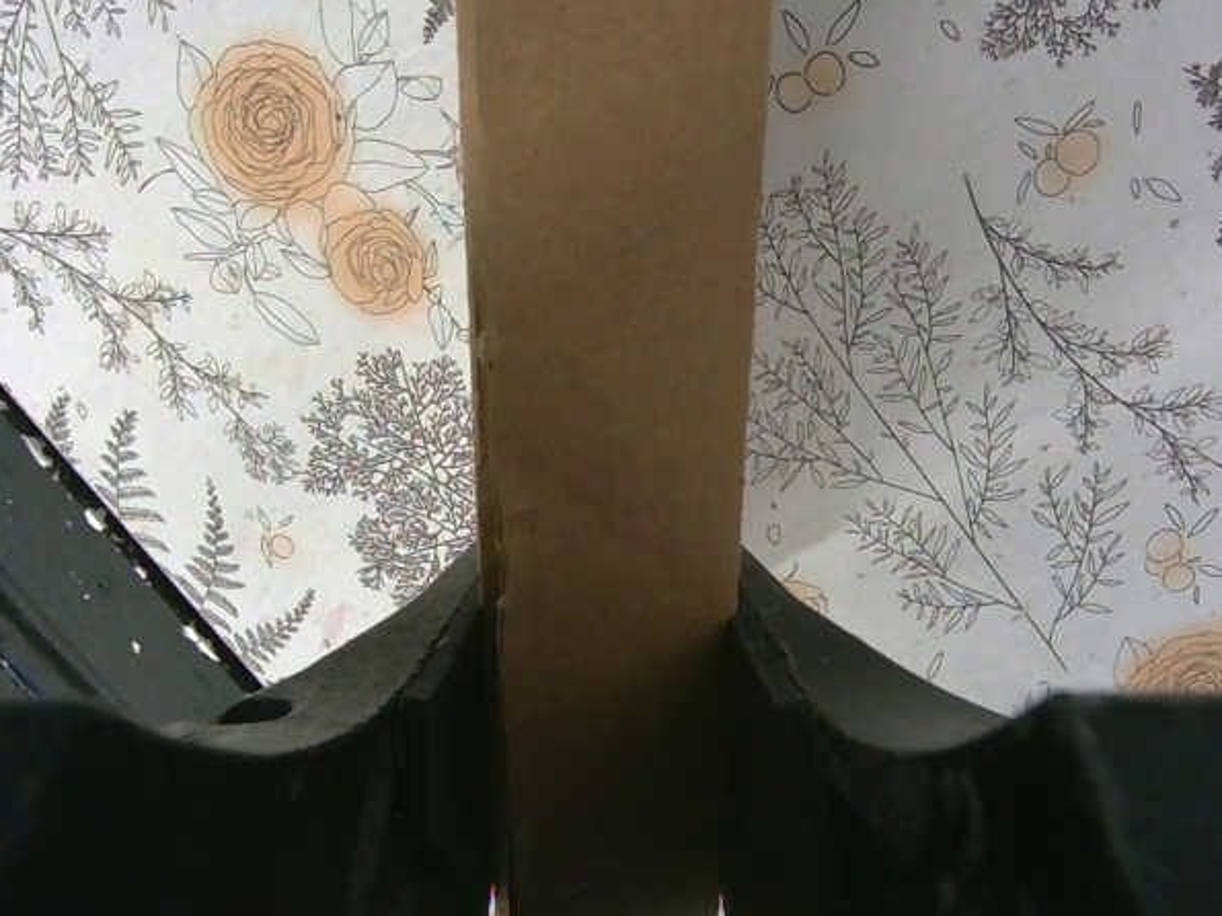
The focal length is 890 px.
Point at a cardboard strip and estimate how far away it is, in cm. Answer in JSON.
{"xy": [613, 21], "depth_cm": 8.1}
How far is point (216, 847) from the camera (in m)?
0.046
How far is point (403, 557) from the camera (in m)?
0.255
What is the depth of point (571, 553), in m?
0.097
